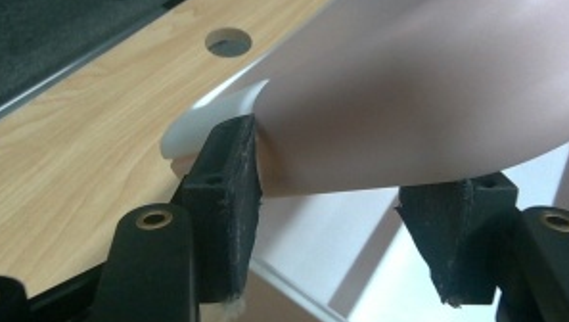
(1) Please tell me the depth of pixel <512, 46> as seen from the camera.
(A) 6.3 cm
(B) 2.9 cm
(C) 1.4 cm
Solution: (A) 6.3 cm
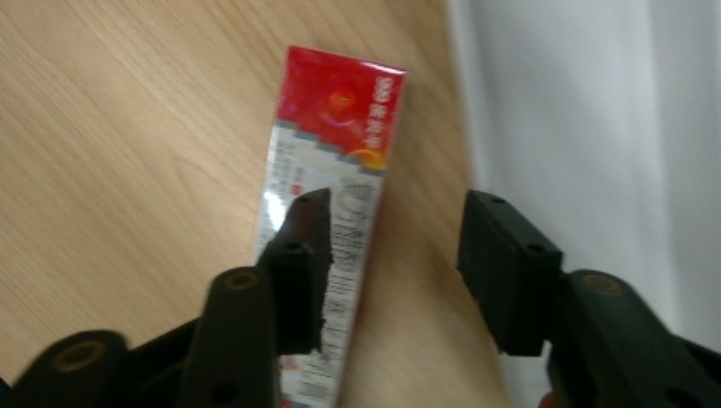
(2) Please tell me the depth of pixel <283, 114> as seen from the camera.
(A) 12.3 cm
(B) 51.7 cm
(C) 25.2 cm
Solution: (A) 12.3 cm
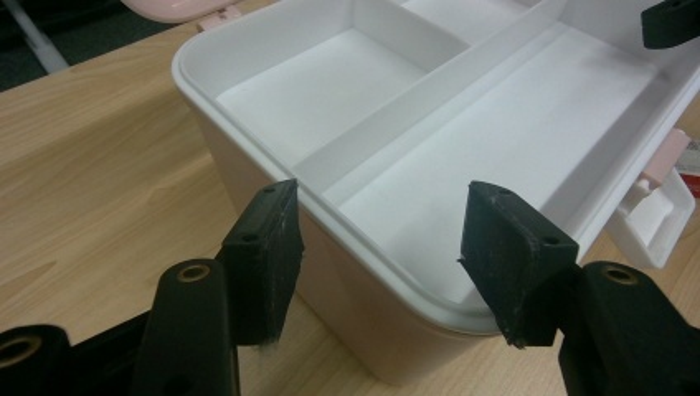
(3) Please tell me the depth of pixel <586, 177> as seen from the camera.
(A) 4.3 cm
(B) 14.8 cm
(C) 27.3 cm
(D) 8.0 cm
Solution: (B) 14.8 cm
